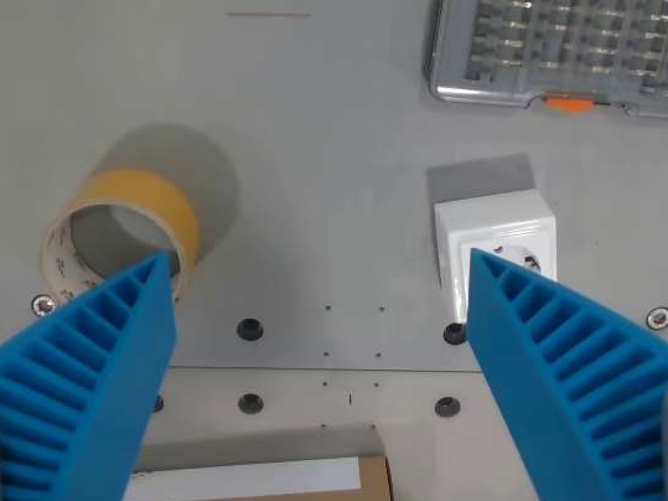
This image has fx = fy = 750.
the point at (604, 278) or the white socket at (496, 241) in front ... white socket at (496, 241)
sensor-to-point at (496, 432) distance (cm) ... 54.8
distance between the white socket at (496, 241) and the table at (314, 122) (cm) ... 12.8
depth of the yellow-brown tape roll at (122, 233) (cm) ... 47.4
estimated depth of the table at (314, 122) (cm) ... 44.8
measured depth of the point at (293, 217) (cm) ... 47.3
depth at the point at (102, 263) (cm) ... 48.2
